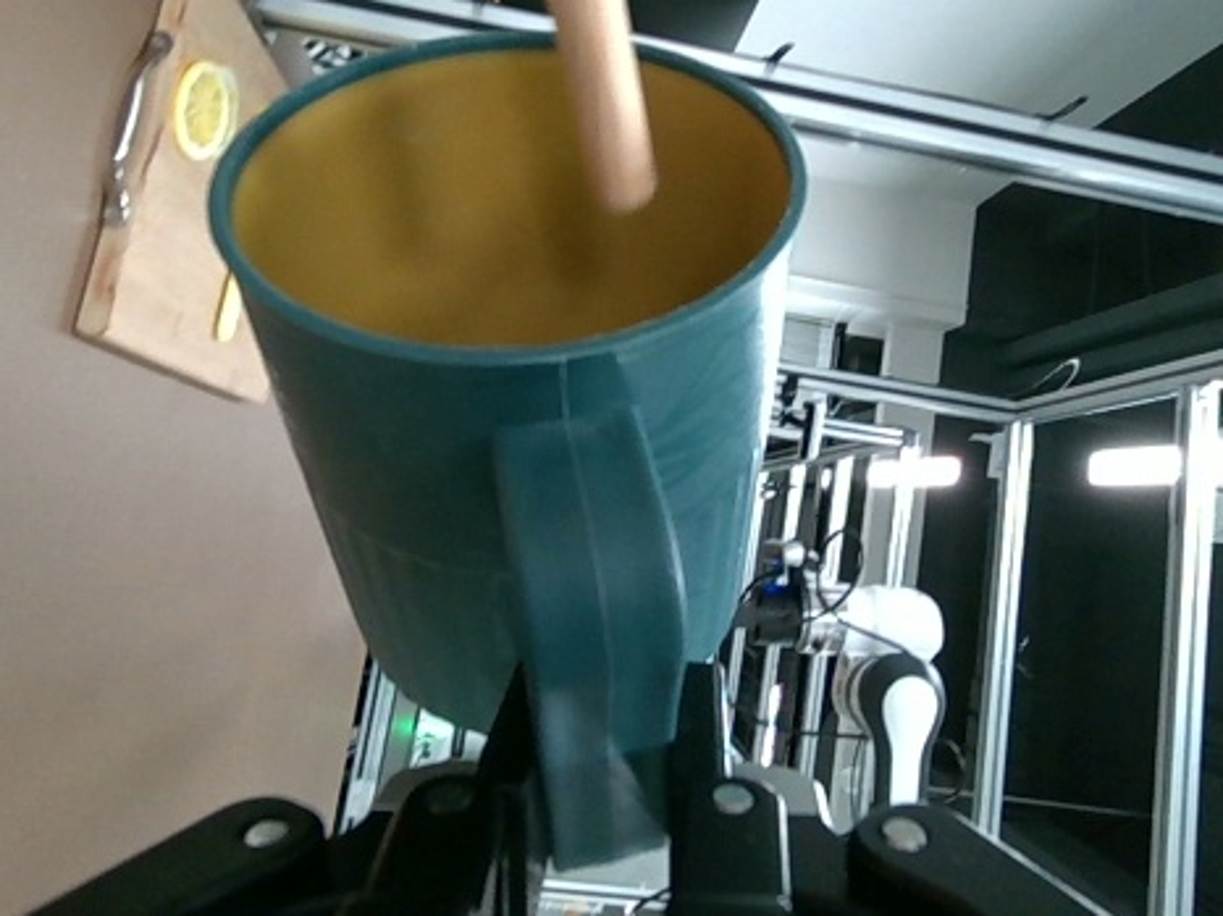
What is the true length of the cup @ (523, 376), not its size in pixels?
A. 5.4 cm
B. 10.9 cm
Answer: B. 10.9 cm
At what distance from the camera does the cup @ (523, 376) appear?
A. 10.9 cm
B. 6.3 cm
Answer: A. 10.9 cm
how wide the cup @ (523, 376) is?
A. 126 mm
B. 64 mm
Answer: B. 64 mm
